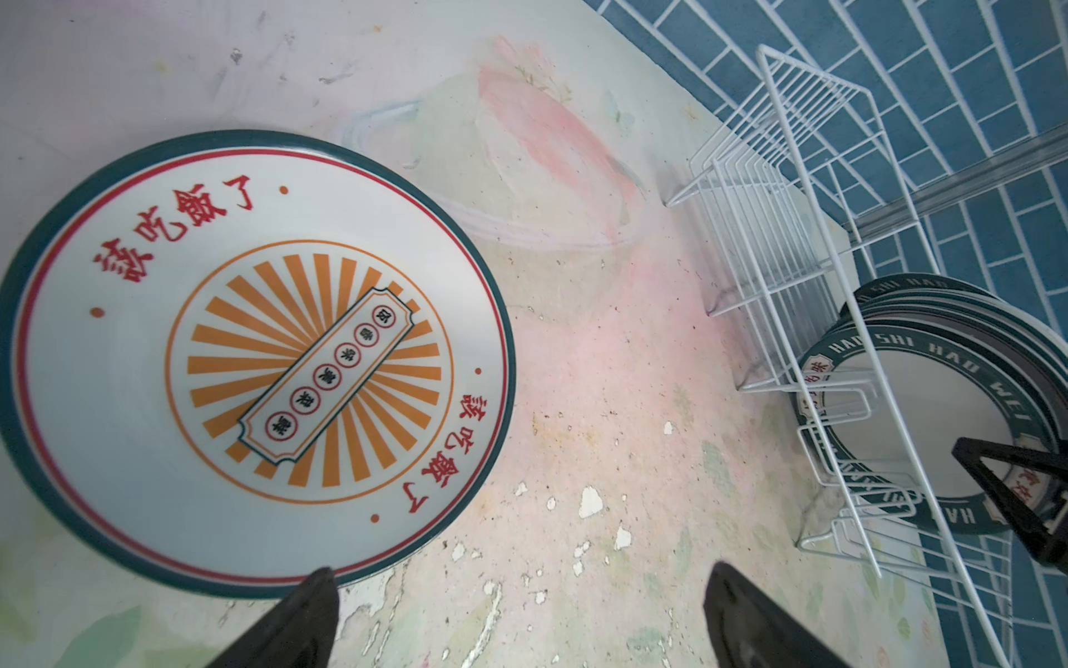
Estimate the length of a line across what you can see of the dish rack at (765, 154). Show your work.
Actual size ≈ 75.1 cm
Opposite edges: (748, 95), (946, 609)
Size in the image = sqrt((946 - 748)^2 + (609 - 95)^2) = 551 px
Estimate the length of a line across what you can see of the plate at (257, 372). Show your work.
Actual size ≈ 17.1 cm
Opposite edges: (257, 131), (257, 597)
Size in the image = 597 - 131 = 466 px
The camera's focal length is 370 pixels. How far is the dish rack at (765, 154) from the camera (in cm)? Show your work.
Distance from the camera = focal length * actual size / size in the image = 370 * 75.1 / 551 = 50.4 cm
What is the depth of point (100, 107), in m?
0.161
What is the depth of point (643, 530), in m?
0.268
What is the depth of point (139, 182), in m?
0.138
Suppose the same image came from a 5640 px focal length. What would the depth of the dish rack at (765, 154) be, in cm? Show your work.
Distance from the camera = focal length * actual size / size in the image = 5640 * 75.1 / 551 = 768.7 cm
